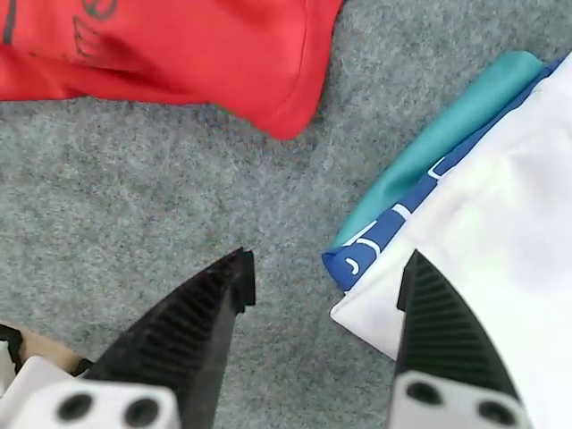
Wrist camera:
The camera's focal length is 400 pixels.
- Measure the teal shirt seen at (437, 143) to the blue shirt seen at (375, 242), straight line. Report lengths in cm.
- 6.1 centimetres
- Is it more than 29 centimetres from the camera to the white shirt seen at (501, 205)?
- no
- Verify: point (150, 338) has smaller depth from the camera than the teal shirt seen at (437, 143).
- yes
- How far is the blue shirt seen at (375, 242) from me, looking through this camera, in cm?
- 21.0 centimetres
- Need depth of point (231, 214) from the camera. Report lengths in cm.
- 22.5 centimetres
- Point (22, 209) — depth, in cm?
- 21.1 centimetres
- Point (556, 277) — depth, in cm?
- 20.6 centimetres
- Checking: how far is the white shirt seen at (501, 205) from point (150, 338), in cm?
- 17.4 centimetres
